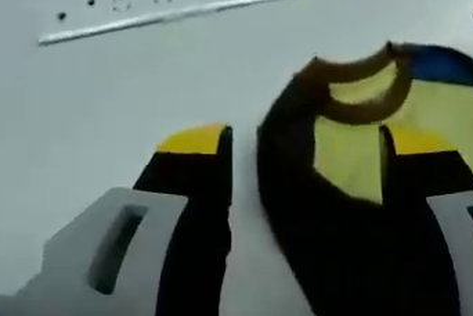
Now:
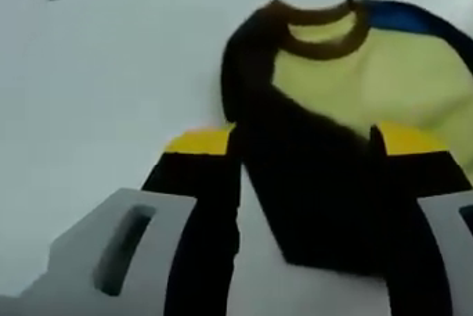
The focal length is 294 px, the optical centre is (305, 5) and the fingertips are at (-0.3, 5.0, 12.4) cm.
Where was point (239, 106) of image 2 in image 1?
[275, 179]
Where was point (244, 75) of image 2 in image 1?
[283, 156]
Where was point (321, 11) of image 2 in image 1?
[361, 64]
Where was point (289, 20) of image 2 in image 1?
[328, 79]
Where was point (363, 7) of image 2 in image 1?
[403, 55]
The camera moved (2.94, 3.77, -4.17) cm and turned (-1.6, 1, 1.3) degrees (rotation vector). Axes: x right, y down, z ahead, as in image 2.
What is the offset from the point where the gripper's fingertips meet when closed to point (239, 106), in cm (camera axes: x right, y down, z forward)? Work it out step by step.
In image 1: (275, 179)
Lens distortion: too large to triangulate
Depth ≈ 19.9 cm
Right of the camera ≈ -4.7 cm
Down from the camera ≈ 7.2 cm
From the fingertips = (right, down, depth) - fingertips = (-4.7, 7.2, 19.9) - (-0.3, 5.0, 12.4) = (-4.4, 2.2, 7.5) cm
Would closing now pinch that exact spot? no
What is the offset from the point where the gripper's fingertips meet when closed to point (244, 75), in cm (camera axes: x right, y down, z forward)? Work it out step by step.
In image 1: (283, 156)
Lens distortion: too large to triangulate
Depth ≈ 21.1 cm
Right of the camera ≈ -4.5 cm
Down from the camera ≈ 5.2 cm
From the fingertips = (right, down, depth) - fingertips = (-4.5, 5.2, 21.1) - (-0.3, 5.0, 12.4) = (-4.2, 0.2, 8.7) cm
Would closing now pinch that exact spot? no
